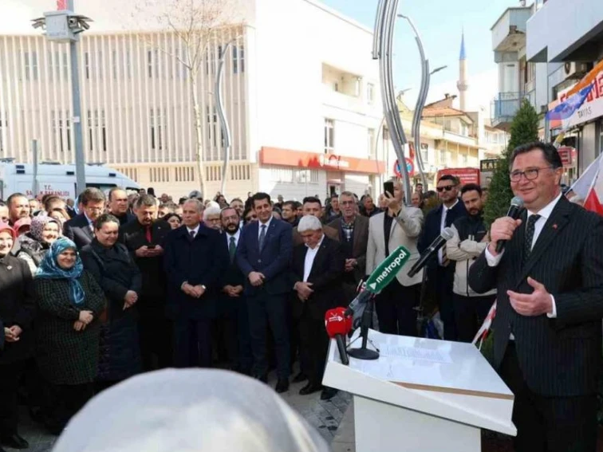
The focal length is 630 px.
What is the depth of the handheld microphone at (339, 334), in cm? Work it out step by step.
Opposite edges: (346, 307), (341, 363)
Physical size across the line of sight ~ 24.5 cm
Size in pixels = sqrt((346 - 341)**2 + (363 - 307)**2) = 56 px
Distance = focal length * physical size / size in pixels = 630 * 24.5 / 56 = 275.6 cm
